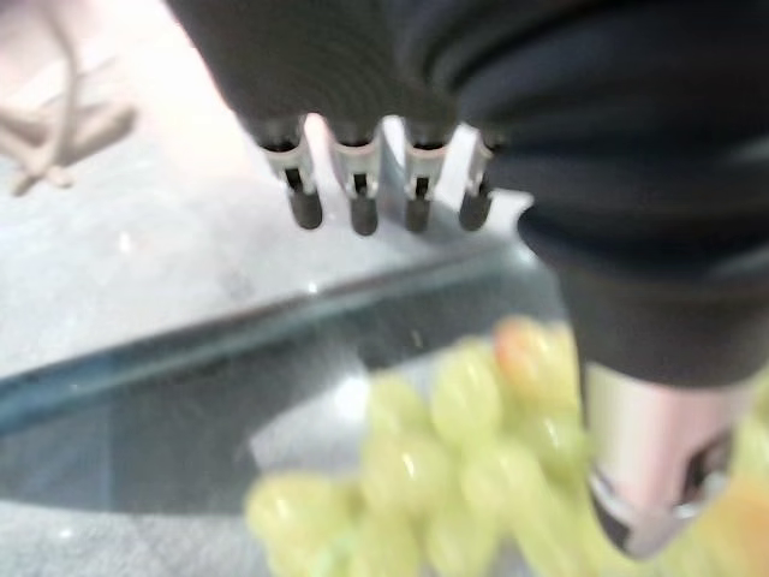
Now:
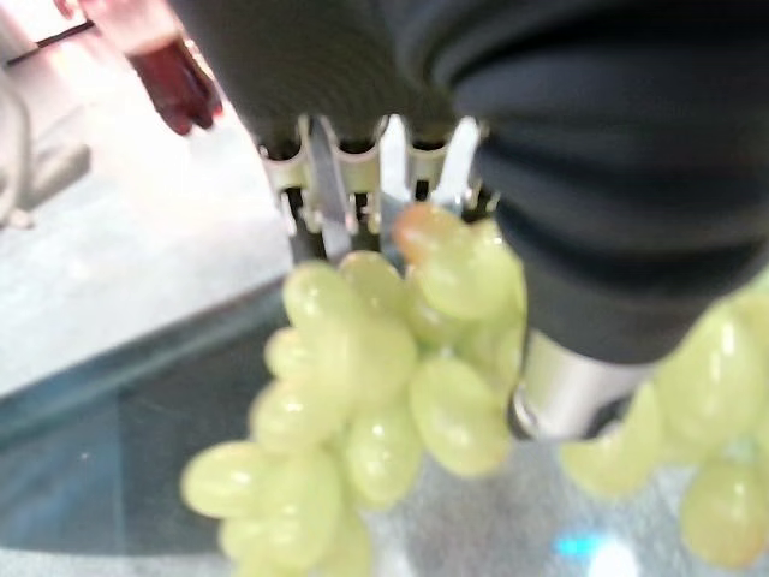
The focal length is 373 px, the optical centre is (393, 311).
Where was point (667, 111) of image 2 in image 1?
on the gripper
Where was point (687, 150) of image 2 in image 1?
on the gripper
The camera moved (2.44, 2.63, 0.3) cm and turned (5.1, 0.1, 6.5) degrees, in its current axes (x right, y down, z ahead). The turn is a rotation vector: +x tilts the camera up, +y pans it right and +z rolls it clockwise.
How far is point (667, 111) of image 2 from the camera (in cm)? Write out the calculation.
In image 1: it moves with the camera, so can't triangulate
Estimated depth ≈ 4.1 cm
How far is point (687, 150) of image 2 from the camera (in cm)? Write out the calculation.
In image 1: it moves with the camera, so can't triangulate
Estimated depth ≈ 4.3 cm
